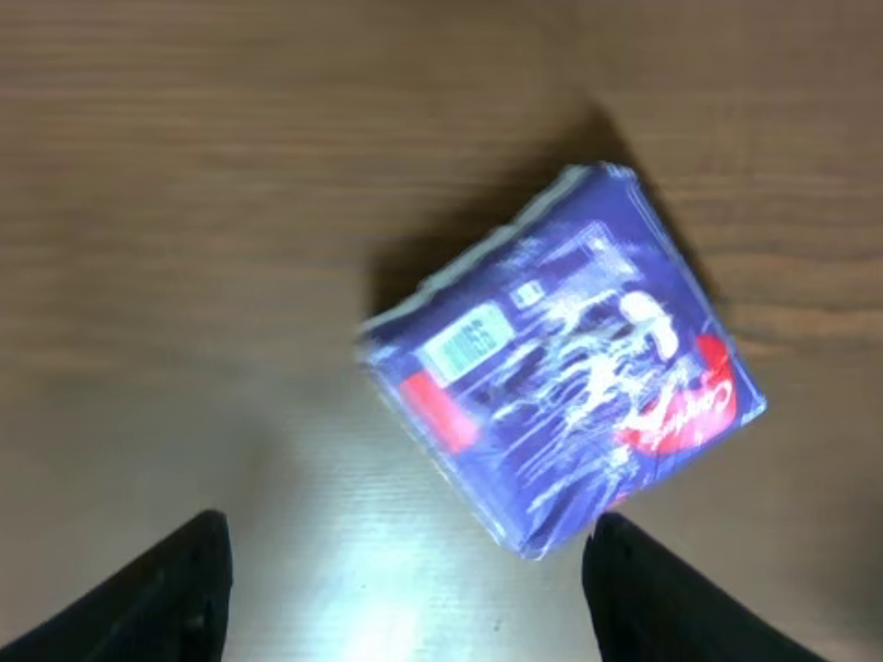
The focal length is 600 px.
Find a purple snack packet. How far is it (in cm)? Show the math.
Location: (557, 369)
Endpoints: (426, 447), (691, 272)
Apparent span = √((691 - 426)² + (447 - 272)²) = 318 px
True span ≈ 13.3 cm
Depth = focal length · true span / apparent span = 600 · 13.3 / 318 = 25.1 cm
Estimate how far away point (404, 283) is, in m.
0.30
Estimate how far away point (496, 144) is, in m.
0.29
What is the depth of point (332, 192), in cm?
29.0
